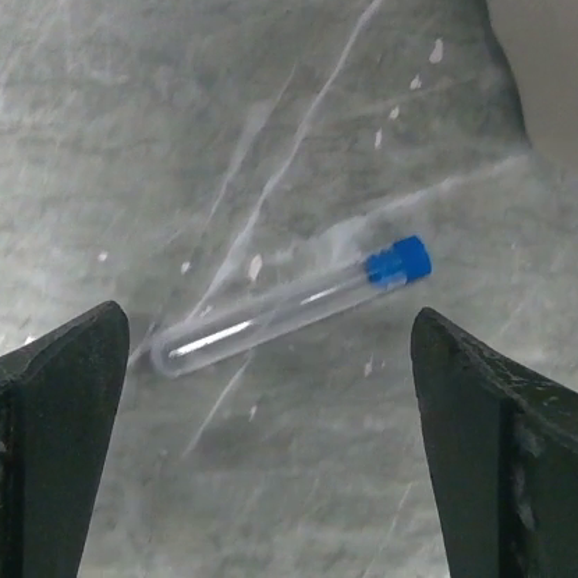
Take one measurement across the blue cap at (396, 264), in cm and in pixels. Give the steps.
Actual size ≈ 1.9 cm
Edges: (367, 276), (427, 252)
Size in pixels = √((427 − 367)² + (276 − 252)²) = 65 px
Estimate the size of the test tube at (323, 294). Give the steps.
Actual size ≈ 8.7 cm
Edges: (152, 360), (428, 255)
Size in pixels = √((428 − 152)² + (360 − 255)²) = 295 px
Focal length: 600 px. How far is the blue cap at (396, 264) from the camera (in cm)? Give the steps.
Depth = focal length × actual size / size in pixels = 600 × 1.9 / 65 = 17.5 cm
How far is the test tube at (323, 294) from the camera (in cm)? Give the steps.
Depth = focal length × actual size / size in pixels = 600 × 8.7 / 295 = 17.7 cm
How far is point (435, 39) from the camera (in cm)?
17.5
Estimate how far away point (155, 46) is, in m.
0.161
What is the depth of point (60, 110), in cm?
16.0
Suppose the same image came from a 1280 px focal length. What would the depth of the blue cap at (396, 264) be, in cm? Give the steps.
Depth = focal length × actual size / size in pixels = 1280 × 1.9 / 65 = 37.4 cm
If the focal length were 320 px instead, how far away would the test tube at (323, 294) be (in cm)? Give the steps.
Depth = focal length × actual size / size in pixels = 320 × 8.7 / 295 = 9.4 cm
